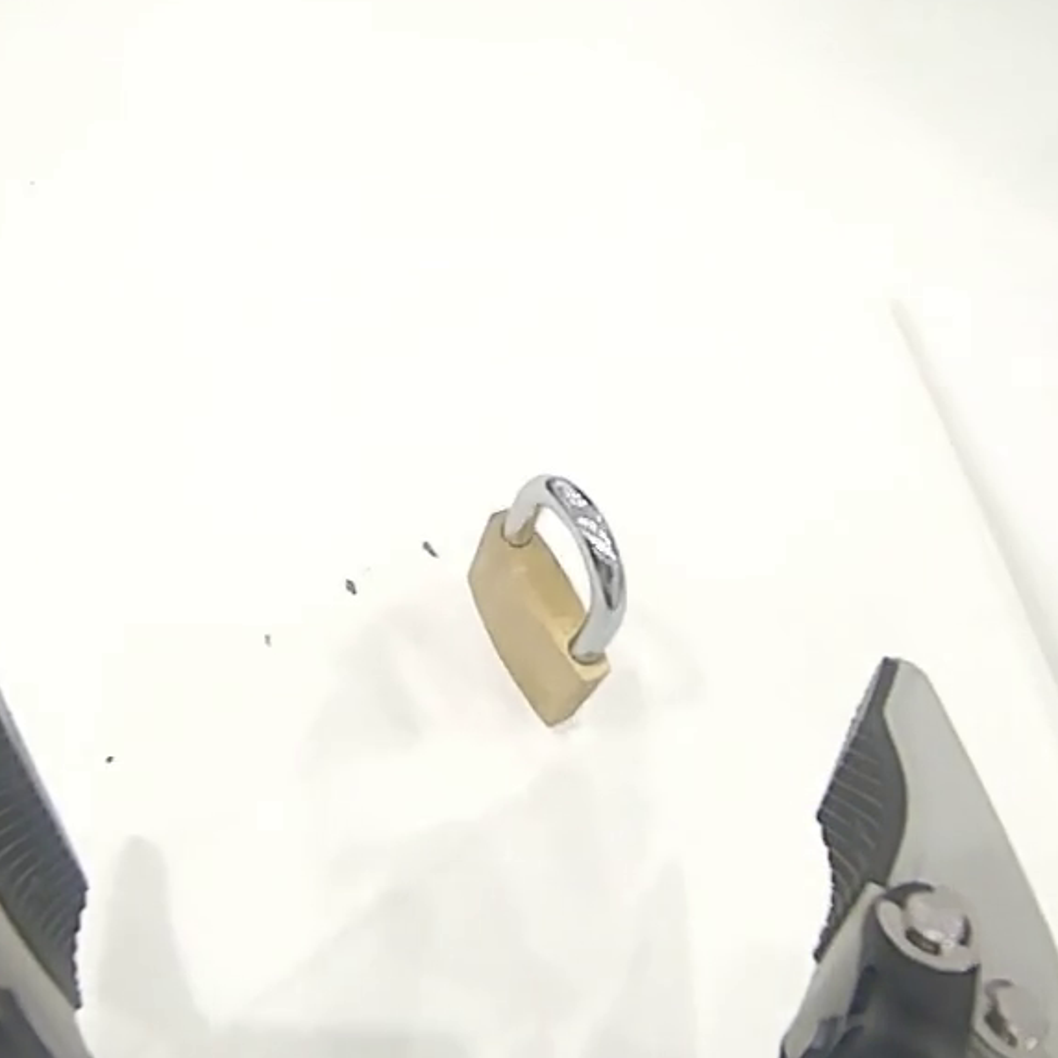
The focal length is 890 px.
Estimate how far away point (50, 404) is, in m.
0.248
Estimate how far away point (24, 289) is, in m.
0.264
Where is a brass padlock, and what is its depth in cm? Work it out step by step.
Position in the image: (548, 640)
Endpoints: (509, 510), (602, 678)
Apparent span = √((602 - 509)² + (678 - 510)²) = 192 px
Physical span ≈ 4.5 cm
Depth = focal length × physical span / apparent span = 890 × 4.5 / 192 = 20.9 cm
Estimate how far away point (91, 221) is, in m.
0.277
